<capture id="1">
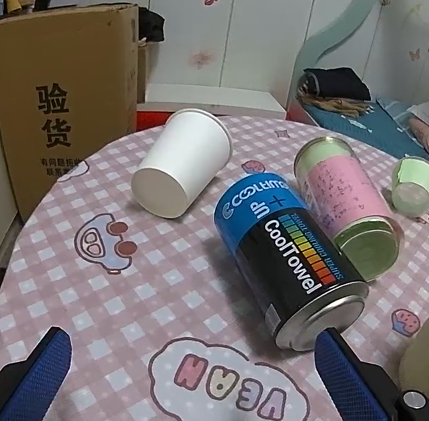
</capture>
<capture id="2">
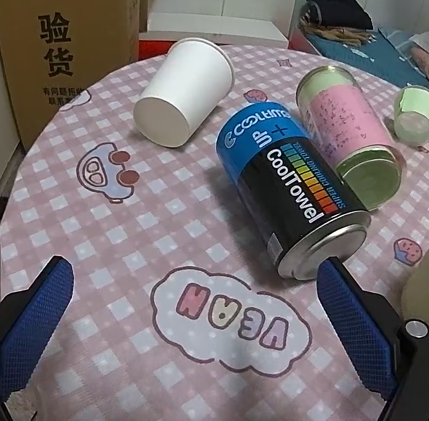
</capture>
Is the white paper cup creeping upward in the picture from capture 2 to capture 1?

No.

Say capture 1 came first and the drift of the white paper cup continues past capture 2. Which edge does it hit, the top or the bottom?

The top.

